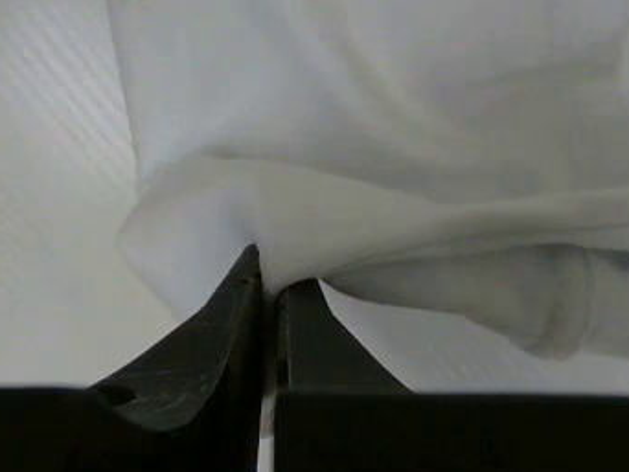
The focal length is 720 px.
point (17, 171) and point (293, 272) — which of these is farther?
point (17, 171)

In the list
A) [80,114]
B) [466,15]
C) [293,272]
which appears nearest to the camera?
[293,272]

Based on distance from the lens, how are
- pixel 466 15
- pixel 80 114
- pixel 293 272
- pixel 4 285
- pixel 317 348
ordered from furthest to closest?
pixel 4 285 → pixel 80 114 → pixel 466 15 → pixel 293 272 → pixel 317 348

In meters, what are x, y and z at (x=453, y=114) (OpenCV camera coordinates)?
(0.046, -0.041, 0.239)

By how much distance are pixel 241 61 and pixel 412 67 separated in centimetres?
5.7

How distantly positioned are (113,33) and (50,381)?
0.480 ft

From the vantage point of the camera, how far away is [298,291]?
11.7cm

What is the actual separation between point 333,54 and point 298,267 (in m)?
0.123

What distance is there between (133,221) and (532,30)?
5.88 inches

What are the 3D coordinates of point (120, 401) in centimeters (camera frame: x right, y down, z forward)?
(-1.9, 1.6, 7.3)

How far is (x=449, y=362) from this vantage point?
0.282 meters

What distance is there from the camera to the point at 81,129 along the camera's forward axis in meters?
0.255

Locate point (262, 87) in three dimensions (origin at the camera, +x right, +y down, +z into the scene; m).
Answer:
(-0.018, -0.051, 0.241)

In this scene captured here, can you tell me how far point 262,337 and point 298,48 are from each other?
156 millimetres

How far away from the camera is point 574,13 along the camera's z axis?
224 millimetres

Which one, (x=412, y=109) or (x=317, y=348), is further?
(x=412, y=109)

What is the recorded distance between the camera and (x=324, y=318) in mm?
104

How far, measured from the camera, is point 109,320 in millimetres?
285

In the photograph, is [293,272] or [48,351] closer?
[293,272]

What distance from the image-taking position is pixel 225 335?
0.097m

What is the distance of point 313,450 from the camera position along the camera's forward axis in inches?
1.30

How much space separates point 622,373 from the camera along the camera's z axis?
27.3cm
